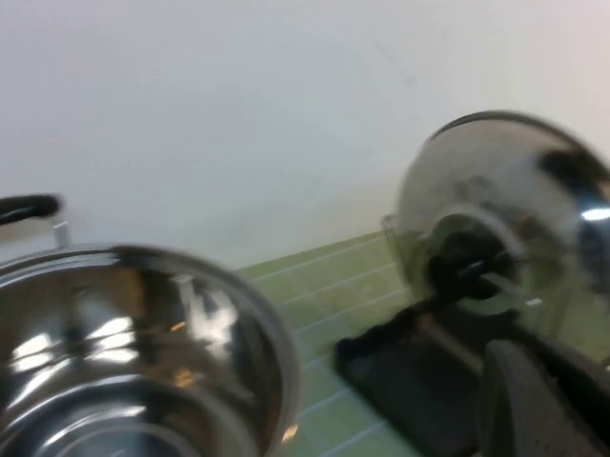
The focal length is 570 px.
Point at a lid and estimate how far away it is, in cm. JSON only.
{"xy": [502, 190], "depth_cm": 41.1}
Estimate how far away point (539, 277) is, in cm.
40.5
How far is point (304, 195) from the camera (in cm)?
61.1
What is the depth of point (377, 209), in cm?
67.8
